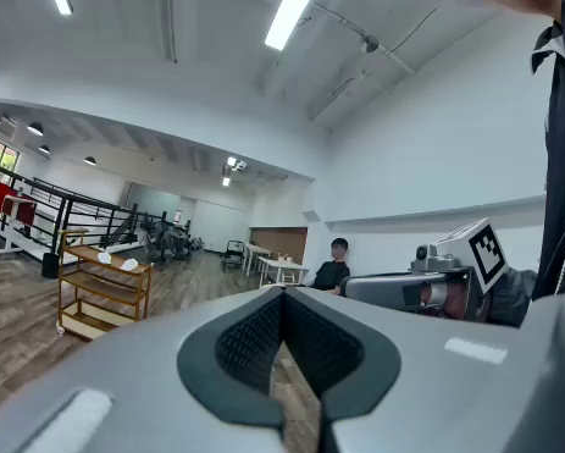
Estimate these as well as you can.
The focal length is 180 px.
> Tell me whether the point at (190, 154) is closer to the camera than the point at (311, 280). Write 1 for yes and 0 for no.
0
> What's the distance to the point at (188, 61) from the camera position?
1.95 meters
> Estimate how far the point at (188, 61) lies from the point at (420, 296) in the physical scene.
3.52 meters
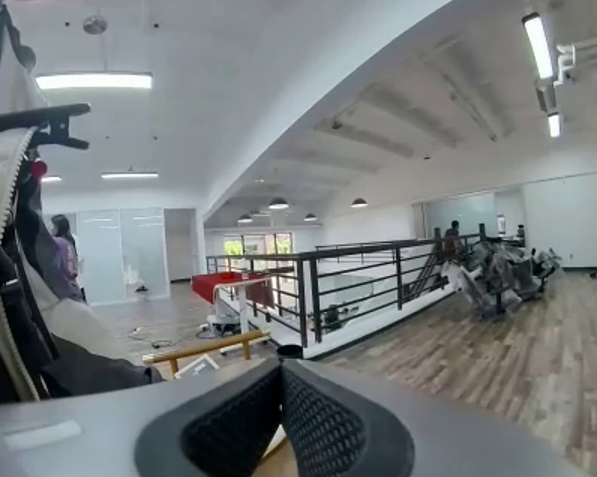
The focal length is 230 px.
> Tell me whether the point at (417, 300) is closer to the camera than the point at (252, 96). Write 1 for yes and 0 for no.
0
> What's the distance to the point at (216, 69) from the camera position?
2.69 meters
> Estimate how far the point at (252, 96) lies from the point at (264, 65) in the physical scene.
0.46 meters
